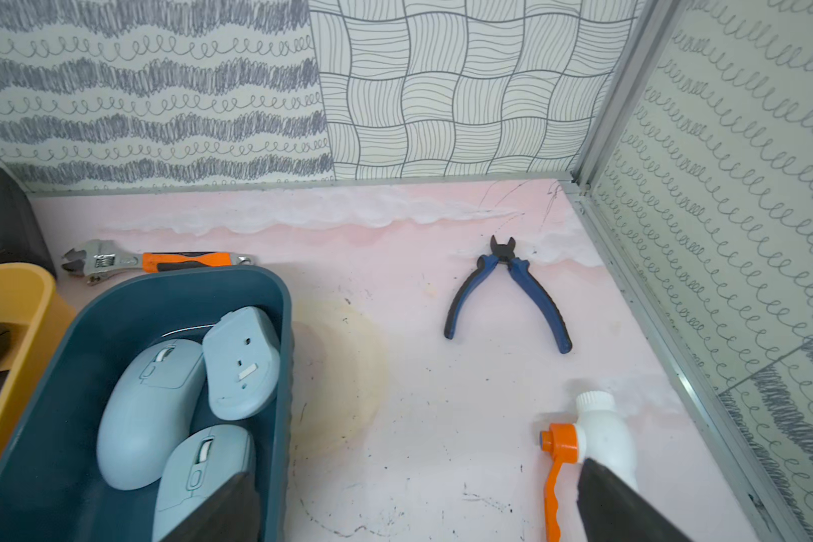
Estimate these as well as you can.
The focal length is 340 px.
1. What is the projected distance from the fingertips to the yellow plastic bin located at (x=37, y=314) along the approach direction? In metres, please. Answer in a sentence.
Along the tool axis, the yellow plastic bin sits beyond the tool tip by 0.162 meters.
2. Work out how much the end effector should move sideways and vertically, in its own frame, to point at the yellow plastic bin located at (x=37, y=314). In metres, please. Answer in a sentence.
The sideways and vertical offset from the gripper's axis to the yellow plastic bin located at (x=37, y=314) is 0.294 meters to the left and 0.039 meters down.
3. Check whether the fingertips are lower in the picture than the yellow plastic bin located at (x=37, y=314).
Yes.
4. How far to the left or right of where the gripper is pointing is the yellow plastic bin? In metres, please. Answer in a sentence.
In the left-right direction, the yellow plastic bin is displaced from the claw by 0.294 meters to the left.
